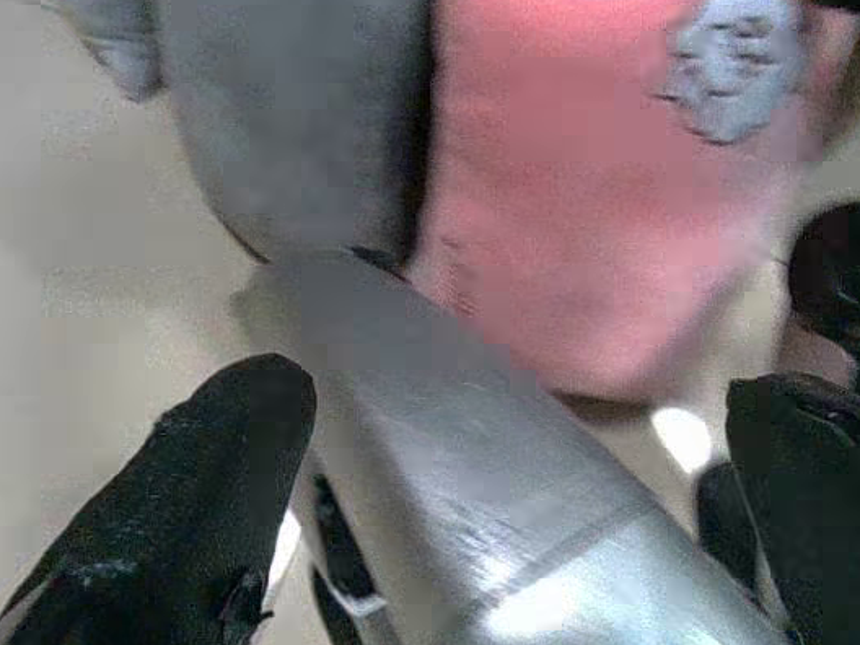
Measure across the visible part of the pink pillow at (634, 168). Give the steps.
Physical span: about 23.7 cm
Edges: (433, 147), (793, 185)
Apparent span = sqrt((793 - 433)^2 + (185 - 147)^2) = 362 px
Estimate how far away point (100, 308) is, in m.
0.61
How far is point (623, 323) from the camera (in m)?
0.49
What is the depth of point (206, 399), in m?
0.08
